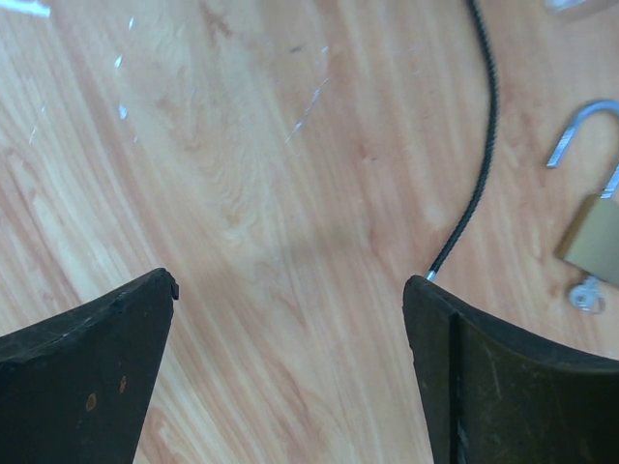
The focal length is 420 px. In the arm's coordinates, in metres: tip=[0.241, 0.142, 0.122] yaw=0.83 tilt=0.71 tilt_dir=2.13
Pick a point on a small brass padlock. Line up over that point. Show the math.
Small brass padlock: pixel (610, 241)
Where the gripper would land: (256, 224)
Gap right in the picture ~ 0.245 m
Gap up in the picture ~ -0.021 m
Picture right, in the arm's axes = (cos(yaw), sin(yaw)) = (cos(0.83), sin(0.83)) = (0.675, 0.738)
Picture up, in the arm's axes = (-sin(yaw), cos(yaw)) = (-0.738, 0.675)
Move = gap right * picture right + gap up * picture up = 0.245 * (0.675, 0.738) + (-0.021) * (-0.738, 0.675) = (0.181, 0.167) m
Target = tip + move = (0.241, 0.142) + (0.181, 0.167) = (0.422, 0.309) m
Length of the move = sqrt(0.181**2 + 0.167**2) = 0.246 m
Lined up already (within 0.02 m)? 0.246 >= 0.02, so no
